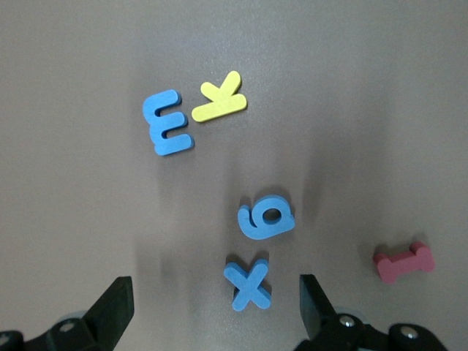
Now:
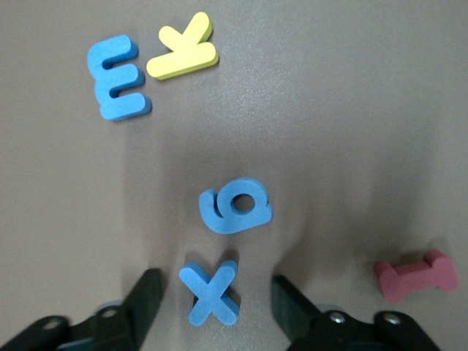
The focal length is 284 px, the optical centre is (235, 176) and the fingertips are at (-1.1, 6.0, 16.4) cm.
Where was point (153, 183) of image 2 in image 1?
[199, 202]
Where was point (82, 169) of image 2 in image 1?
[140, 194]
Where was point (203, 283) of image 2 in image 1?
[243, 278]
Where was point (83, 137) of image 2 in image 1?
[140, 169]
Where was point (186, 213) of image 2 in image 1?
[226, 225]
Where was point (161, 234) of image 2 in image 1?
[206, 242]
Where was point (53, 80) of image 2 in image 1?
[113, 125]
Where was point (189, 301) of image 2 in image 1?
[232, 292]
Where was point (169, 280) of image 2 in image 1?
[214, 277]
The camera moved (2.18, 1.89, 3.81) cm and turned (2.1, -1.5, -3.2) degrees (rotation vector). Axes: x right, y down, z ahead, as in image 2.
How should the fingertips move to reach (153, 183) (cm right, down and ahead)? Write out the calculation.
In image 1: (199, 202)
Lens distortion: small
With the camera's turn undone = (199, 202) rotated by (-2.1, 1.5, 3.2) degrees = (205, 211)
Parallax in x = 205 - 153 = 52 px
Pixels from centre = 205 - 235 = -30 px
Depth = (focal length * move right - pixels from centre * move ahead) / parallax = (284 * 2.18 - (-30) * 3.81) / 52 = (619.12 - (-114.3)) / 52 = 733.42 / 52 = 14.1 cm
Right of the camera = (x - centre x) * depth / focal length = (153 - 235) * 14.1 / 284 = -4.1 cm
Down from the camera = (y - centre y) * depth / focal length = (183 - 176) * 14.1 / 284 = 0.3 cm
From the fingertips = (right, down, depth) - fingertips = (-4.1, 0.3, 14.1) - (-1.1, 6.0, 16.4) = (-3.0, -5.7, -2.3) cm
Between the fingers? no
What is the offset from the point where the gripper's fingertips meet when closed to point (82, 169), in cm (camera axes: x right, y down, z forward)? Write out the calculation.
In image 1: (140, 194)
Lens distortion: small
With the camera's turn undone = (140, 194) rotated by (-2.1, 1.5, 3.2) degrees = (147, 199)
Parallax in x = 147 - 82 = 65 px
Pixels from centre = 147 - 235 = -88 px
Depth = (focal length * move right - pixels from centre * move ahead) / parallax = (284 * 2.18 - (-88) * 3.81) / 65 = (619.12 - (-335.28)) / 65 = 954.4 / 65 = 14.7 cm
Right of the camera = (x - centre x) * depth / focal length = (82 - 235) * 14.7 / 284 = -7.9 cm
Down from the camera = (y - centre y) * depth / focal length = (169 - 176) * 14.7 / 284 = -0.4 cm
From the fingertips = (right, down, depth) - fingertips = (-7.9, -0.4, 14.7) - (-1.1, 6.0, 16.4) = (-6.8, -6.4, -1.7) cm
Between the fingers? no
